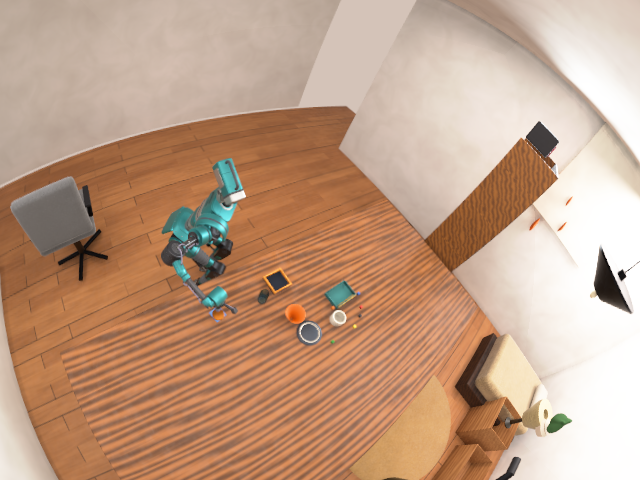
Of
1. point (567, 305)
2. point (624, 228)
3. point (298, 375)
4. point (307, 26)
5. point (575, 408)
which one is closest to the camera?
point (298, 375)

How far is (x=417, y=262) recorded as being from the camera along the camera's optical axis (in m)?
2.117

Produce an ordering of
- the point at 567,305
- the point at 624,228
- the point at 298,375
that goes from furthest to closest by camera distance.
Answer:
the point at 567,305 → the point at 624,228 → the point at 298,375

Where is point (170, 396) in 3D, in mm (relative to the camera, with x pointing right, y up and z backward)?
(-711, -744, -1020)

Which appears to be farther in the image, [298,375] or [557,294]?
[557,294]

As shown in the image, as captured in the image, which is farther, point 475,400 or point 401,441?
point 475,400

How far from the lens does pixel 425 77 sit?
2.653 meters

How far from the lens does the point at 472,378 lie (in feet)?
7.489

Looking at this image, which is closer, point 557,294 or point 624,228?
point 624,228

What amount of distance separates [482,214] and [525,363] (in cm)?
209.0

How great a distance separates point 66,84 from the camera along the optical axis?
1.665 meters

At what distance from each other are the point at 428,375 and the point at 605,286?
1.427 metres

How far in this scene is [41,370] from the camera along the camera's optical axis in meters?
1.158

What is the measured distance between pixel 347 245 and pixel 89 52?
3249 mm

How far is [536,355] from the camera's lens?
2.651 metres

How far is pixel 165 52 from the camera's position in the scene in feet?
7.456

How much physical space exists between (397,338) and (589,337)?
283.5 centimetres

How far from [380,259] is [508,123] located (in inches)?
79.93

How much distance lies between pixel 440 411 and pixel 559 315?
6.125 ft

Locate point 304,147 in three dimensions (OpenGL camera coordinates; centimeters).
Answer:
(-22.4, 133.5, -380.0)

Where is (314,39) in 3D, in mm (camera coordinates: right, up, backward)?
(-84, 3064, -3411)

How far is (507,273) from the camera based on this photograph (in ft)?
9.065

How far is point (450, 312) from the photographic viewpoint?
6.347ft
